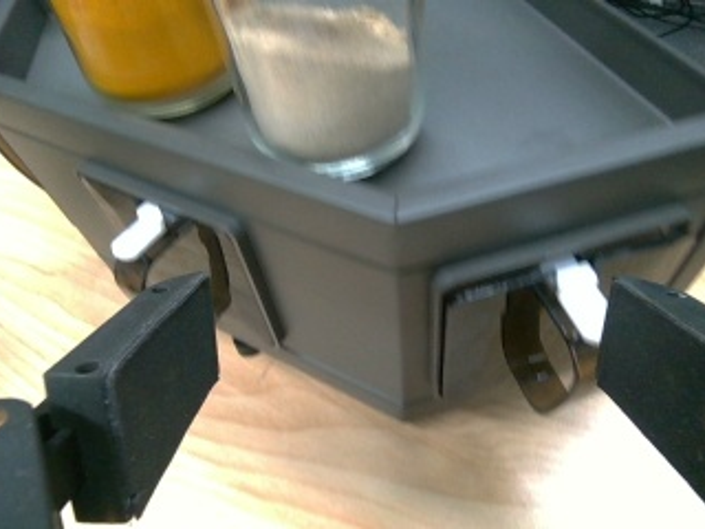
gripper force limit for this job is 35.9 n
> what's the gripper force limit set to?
35.9 n
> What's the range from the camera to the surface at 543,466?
The depth of the surface at 543,466 is 20.7 cm.
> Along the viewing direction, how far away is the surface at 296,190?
The camera is separated from the surface at 296,190 by 13.5 cm.
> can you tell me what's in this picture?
a dark grey tray-like holder with glass jars of powder on top and small clips or hooks on its sides, sitting on a light wood surface with black gripper fingers in front.
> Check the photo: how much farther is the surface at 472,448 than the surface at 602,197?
The additional distance from the camera to the surface at 472,448, beyond the surface at 602,197, is 8.2 cm.
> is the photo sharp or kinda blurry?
kinda blurry
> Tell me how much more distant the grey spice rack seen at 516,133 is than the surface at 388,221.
The range offset of the grey spice rack seen at 516,133 beyond the surface at 388,221 is 5.0 cm.
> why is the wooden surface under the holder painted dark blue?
it isn't, it's light wood coloured
